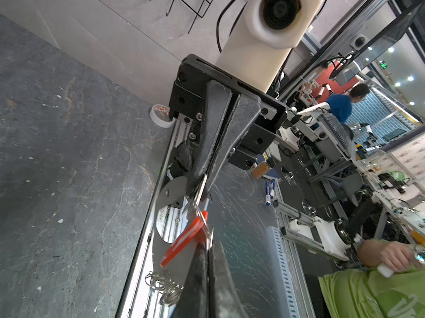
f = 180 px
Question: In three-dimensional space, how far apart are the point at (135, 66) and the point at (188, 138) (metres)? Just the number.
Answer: 0.633

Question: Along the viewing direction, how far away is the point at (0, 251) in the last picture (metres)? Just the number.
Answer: 0.276

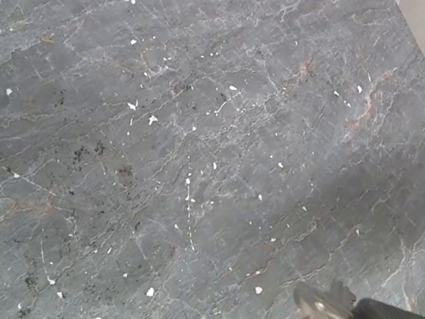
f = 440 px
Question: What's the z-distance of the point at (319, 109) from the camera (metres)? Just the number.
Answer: 0.577

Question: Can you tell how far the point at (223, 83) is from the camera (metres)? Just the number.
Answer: 0.535

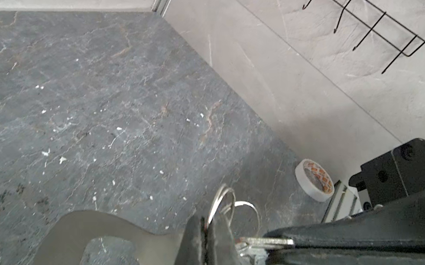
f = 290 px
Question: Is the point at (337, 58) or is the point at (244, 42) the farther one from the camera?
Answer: point at (244, 42)

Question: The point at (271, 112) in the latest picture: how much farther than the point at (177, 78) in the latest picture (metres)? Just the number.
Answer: 0.131

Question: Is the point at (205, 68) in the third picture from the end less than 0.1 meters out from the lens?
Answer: No

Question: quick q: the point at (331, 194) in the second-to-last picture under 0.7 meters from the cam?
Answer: Yes

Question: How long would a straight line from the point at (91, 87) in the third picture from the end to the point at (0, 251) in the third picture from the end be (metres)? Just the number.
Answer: 0.450

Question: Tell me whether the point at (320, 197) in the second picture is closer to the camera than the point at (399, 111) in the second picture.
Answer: Yes

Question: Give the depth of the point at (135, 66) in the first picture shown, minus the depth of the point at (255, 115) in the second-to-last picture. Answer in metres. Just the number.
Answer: 0.110

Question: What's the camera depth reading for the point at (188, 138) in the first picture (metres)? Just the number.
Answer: 0.160

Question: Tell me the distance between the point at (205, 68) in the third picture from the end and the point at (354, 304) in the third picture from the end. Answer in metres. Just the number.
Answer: 0.965

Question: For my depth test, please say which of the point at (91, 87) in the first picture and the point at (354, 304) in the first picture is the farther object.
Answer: point at (354, 304) in the first picture

